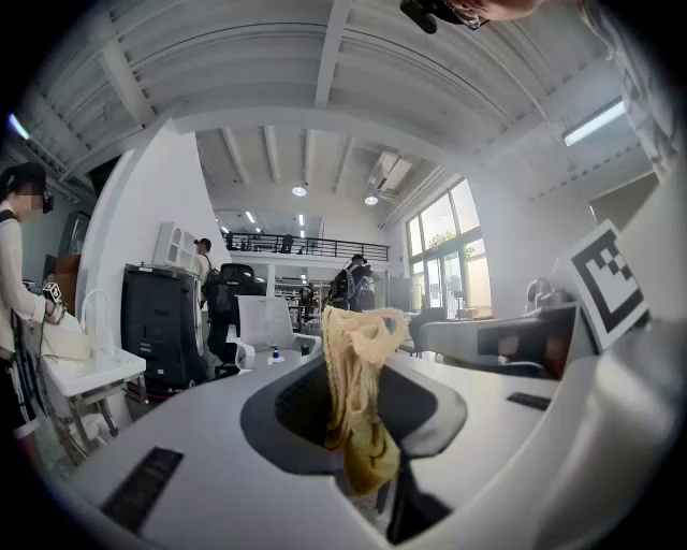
Query: How far from the surface at 473,158 is the surface at 287,237? I need it in feet. Roughly is fine. Leave out the unit.
Result: 20
Query: Check whether the surface at 377,177 lies at a greater depth than the surface at 229,339. (Y/N)
Result: Y
Query: Can you see whether the surface at 473,158 or the surface at 365,199 is farther from the camera?
Result: surface at 365,199
Query: Distance between the surface at 377,177 and the surface at 365,199 please
I need it in feet. Roughly is fine. Leave out the unit.
Result: 3
